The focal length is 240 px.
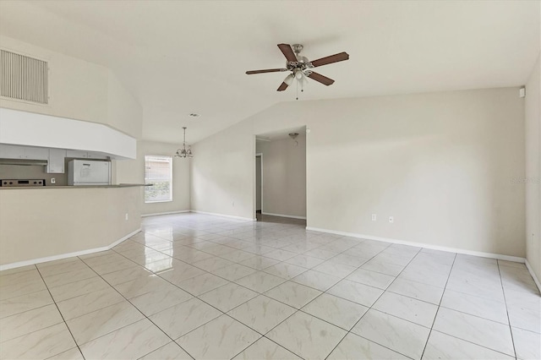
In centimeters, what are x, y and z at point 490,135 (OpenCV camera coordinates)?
(347, -70, 372)

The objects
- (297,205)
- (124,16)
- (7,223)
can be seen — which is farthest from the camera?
(297,205)

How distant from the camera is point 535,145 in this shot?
2928mm

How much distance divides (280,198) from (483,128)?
5.53m

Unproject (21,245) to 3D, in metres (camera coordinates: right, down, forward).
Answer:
(-3.52, 0.93, 3.33)

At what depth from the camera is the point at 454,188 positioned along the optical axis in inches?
157

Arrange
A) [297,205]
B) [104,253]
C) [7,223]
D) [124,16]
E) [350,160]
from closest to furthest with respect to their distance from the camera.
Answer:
[124,16] < [7,223] < [104,253] < [350,160] < [297,205]

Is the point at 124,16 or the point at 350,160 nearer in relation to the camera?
the point at 124,16

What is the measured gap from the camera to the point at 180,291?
2.60m

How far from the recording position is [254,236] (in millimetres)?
5191

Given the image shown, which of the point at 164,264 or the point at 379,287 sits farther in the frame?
the point at 164,264

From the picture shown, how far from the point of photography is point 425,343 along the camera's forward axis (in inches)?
70.3

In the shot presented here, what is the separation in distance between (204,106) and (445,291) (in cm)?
564

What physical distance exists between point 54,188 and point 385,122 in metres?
5.79

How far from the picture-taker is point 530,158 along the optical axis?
3.19 m

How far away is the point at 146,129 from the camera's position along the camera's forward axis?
7035 mm

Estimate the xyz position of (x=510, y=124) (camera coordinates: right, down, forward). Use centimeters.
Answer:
(365, -84, 359)

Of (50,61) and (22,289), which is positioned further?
(50,61)

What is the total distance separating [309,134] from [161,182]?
579 cm

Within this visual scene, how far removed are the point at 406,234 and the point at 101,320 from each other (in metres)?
4.69

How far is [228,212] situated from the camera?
7.77m

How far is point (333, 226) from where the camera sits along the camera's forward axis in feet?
17.6

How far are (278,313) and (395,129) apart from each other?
398cm
